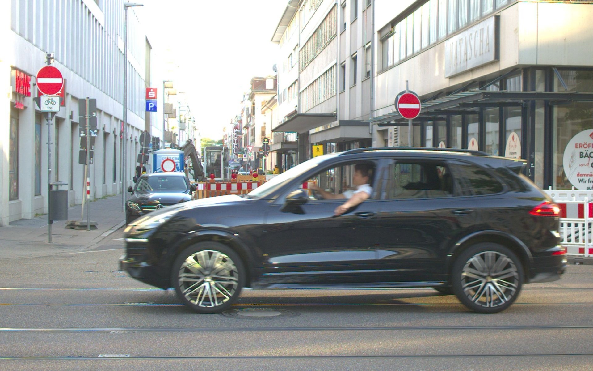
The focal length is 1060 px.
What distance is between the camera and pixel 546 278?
36.1ft

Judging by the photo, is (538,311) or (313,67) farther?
(313,67)

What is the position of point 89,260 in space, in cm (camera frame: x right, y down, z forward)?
(-334, 127, 1722)

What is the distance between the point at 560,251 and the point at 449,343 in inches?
97.2

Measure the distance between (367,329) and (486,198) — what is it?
2.27 meters

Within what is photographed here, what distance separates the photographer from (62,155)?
32.4 metres

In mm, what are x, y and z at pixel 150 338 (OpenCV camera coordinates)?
(-1278, 1383, 9411)

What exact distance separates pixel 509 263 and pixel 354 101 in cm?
4125

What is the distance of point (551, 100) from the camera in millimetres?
23044

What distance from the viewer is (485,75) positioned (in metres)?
26.0

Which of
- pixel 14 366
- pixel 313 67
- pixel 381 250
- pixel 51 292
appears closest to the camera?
pixel 14 366

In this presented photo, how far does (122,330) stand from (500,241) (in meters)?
4.15

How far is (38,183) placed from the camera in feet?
94.0

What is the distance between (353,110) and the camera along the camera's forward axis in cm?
5193

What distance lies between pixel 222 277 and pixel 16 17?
16077mm

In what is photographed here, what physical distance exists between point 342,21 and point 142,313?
48052mm

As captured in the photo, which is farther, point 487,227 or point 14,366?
point 487,227

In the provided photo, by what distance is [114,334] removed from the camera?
967cm

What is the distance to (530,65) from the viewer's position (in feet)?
74.2

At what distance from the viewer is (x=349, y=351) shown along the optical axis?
8881 mm

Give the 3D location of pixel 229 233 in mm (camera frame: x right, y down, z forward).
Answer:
(-657, 518, 10718)

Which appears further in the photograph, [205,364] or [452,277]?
[452,277]

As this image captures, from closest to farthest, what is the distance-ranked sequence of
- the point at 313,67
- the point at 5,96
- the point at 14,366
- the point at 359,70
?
the point at 14,366, the point at 5,96, the point at 359,70, the point at 313,67
